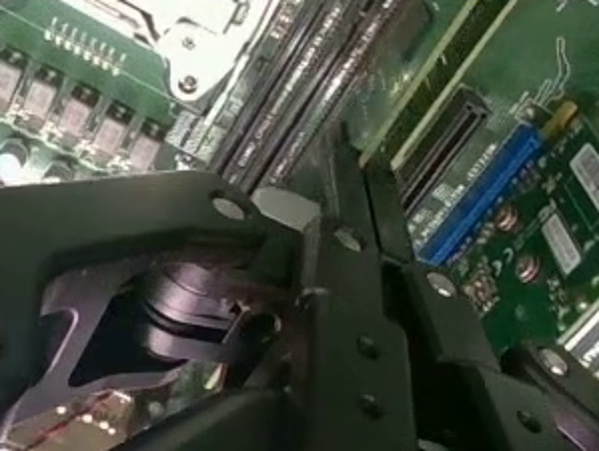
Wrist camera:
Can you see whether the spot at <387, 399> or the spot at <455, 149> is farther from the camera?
the spot at <455, 149>

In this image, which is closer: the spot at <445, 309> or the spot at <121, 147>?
the spot at <445, 309>

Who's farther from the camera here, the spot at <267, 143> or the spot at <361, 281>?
the spot at <267, 143>

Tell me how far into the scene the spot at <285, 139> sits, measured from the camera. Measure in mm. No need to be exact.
around 220 millimeters

